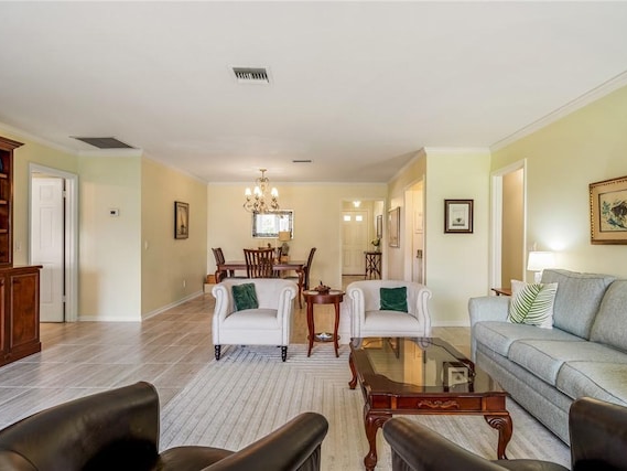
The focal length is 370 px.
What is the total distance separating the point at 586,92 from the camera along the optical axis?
3.07 metres

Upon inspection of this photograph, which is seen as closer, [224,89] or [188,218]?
[224,89]

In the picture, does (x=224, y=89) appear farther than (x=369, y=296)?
No

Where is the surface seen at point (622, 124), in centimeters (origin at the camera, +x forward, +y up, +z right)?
(282, 87, 240)

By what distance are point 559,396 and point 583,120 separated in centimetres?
246

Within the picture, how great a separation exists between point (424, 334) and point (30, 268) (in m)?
4.14

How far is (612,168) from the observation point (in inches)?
115

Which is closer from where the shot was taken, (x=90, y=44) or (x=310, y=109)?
(x=90, y=44)

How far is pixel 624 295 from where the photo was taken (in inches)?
95.0

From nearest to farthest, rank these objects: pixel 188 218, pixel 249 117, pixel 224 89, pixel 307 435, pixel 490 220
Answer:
1. pixel 307 435
2. pixel 224 89
3. pixel 249 117
4. pixel 490 220
5. pixel 188 218

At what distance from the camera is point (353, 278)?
11.2 metres

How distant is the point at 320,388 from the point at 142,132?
353 centimetres

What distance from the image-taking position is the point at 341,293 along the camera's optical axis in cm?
400

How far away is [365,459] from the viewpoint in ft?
6.47

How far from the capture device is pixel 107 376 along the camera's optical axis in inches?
131

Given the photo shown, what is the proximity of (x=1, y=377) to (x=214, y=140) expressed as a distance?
10.6ft

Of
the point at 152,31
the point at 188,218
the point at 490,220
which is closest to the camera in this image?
the point at 152,31

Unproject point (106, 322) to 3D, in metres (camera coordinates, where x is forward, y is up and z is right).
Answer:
(5.38, -1.25, -2.97)

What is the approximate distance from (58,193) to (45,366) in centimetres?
280

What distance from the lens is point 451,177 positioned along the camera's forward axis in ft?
16.7

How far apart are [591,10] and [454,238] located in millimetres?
3440

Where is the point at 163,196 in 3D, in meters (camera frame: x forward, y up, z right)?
(6.22, 0.64, -2.49)

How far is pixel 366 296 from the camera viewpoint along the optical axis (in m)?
4.15
